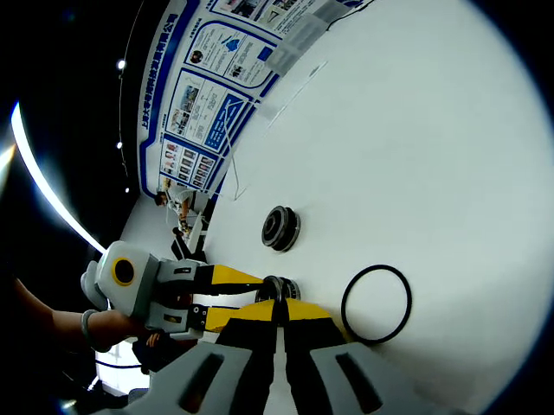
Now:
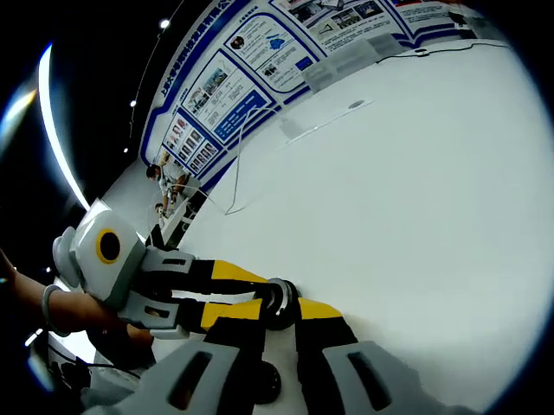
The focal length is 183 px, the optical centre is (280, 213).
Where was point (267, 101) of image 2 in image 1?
[245, 99]
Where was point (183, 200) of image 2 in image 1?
[197, 215]
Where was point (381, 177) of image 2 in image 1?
[337, 113]
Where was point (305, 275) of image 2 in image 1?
[299, 204]
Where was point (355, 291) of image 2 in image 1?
[335, 194]
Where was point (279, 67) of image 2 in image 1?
[243, 65]
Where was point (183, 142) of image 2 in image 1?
[179, 164]
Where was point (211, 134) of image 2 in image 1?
[203, 147]
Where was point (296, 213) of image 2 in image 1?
[285, 169]
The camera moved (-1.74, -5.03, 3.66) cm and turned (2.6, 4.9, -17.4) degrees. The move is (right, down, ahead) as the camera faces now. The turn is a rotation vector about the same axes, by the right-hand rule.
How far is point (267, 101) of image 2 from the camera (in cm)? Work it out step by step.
In image 1: (245, 99)
Lens distortion: too large to triangulate
Depth by eye ≈ 195.9 cm
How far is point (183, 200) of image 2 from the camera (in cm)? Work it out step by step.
In image 1: (197, 215)
Lens distortion: too large to triangulate
Depth by eye ≈ 205.7 cm
